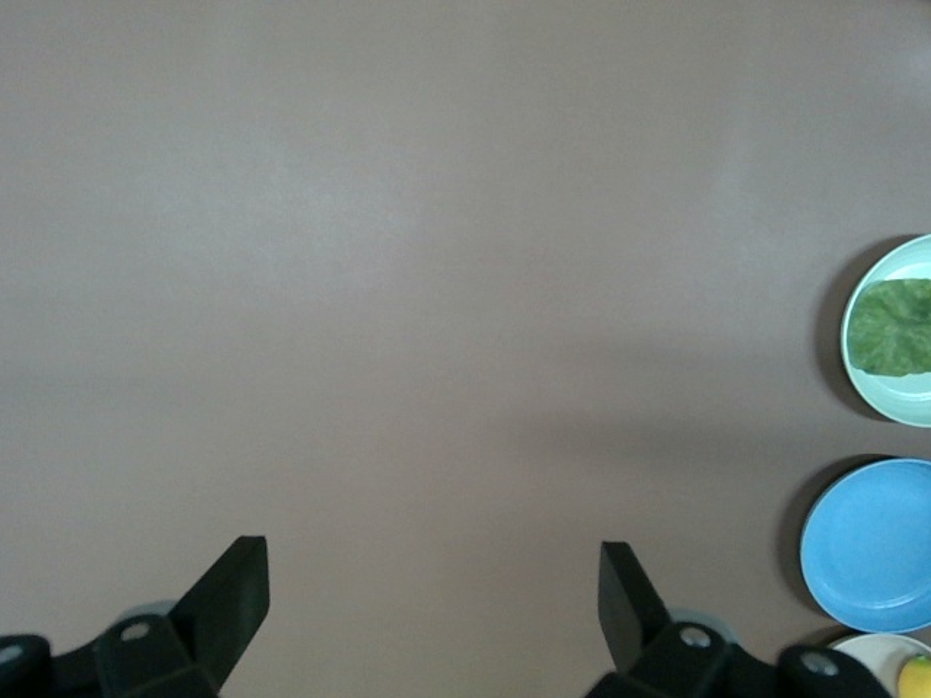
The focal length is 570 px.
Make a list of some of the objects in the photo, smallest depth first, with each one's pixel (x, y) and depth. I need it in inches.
green lettuce leaf: [889, 325]; 22.8 in
blue plate: [866, 546]; 24.1 in
white plate: [883, 656]; 24.6 in

